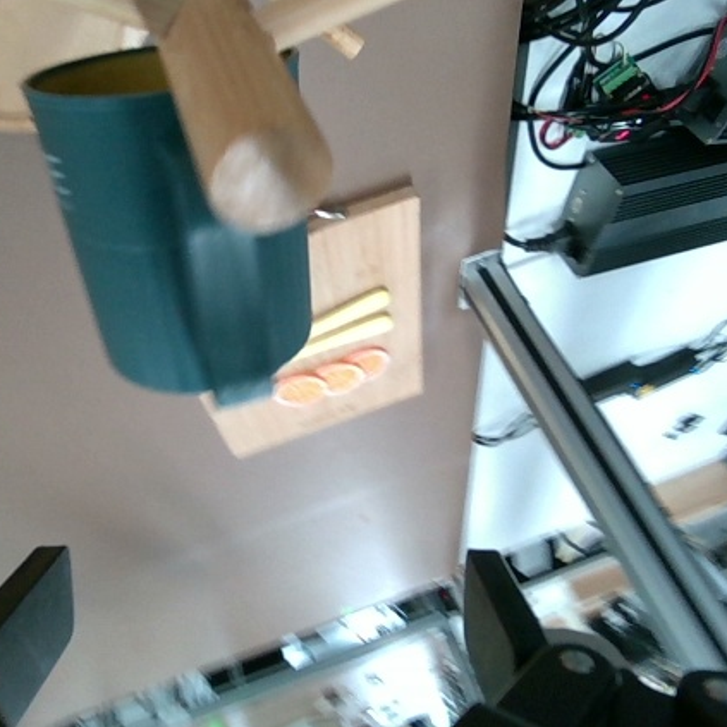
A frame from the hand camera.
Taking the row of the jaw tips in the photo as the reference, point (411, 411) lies above it.
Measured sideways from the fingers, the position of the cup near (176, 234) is 20 millimeters left.
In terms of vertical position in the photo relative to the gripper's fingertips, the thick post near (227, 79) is further up.
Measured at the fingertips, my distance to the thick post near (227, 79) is 117 millimeters.
